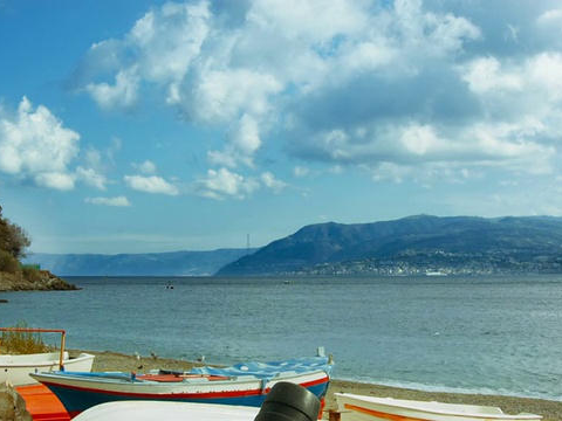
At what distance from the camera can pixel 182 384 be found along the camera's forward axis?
442 inches

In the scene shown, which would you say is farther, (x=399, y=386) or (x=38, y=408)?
(x=399, y=386)

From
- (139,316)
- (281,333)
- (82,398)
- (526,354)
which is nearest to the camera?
(82,398)

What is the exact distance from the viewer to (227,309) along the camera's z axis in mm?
71591

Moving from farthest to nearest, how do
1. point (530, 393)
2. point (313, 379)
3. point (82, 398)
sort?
point (530, 393) → point (313, 379) → point (82, 398)

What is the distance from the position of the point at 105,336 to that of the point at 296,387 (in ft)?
136

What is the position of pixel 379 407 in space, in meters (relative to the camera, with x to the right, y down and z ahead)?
(1.39, 2.78, 10.15)

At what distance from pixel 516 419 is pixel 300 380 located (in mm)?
3890

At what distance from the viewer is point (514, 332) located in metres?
45.8

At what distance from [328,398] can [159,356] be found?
14550 millimetres

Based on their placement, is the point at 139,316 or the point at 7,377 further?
the point at 139,316

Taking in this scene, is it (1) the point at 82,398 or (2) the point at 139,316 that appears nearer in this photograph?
(1) the point at 82,398

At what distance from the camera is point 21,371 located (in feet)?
46.5

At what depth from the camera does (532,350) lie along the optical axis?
35.9m

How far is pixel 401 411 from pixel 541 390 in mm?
15958

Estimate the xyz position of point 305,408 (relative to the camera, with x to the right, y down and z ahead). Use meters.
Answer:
(0.12, 1.03, 3.76)

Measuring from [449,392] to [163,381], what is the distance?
45.5 ft

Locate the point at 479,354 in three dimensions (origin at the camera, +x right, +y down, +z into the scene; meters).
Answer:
(9.29, 6.78, 33.84)

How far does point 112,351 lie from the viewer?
34447mm

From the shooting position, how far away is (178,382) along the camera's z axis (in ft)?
37.1

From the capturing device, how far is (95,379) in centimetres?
1105

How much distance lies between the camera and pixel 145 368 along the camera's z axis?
2517 centimetres

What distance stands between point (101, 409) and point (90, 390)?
4.43 meters
